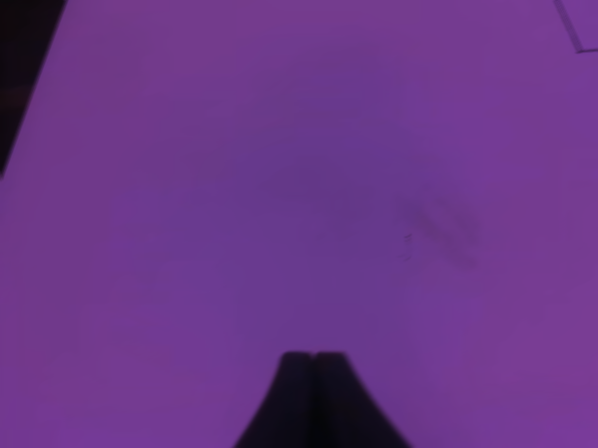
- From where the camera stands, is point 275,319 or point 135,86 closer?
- Point 275,319
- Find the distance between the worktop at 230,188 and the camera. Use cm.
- About 37 centimetres
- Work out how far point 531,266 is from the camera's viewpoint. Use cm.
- About 33 centimetres
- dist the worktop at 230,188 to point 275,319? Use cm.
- About 11 centimetres
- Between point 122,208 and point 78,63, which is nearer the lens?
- Point 122,208
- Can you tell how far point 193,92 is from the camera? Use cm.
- About 42 centimetres
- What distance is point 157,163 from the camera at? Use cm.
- About 39 centimetres
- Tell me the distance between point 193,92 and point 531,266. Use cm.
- About 31 centimetres
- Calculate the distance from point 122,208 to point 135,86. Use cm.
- About 13 centimetres
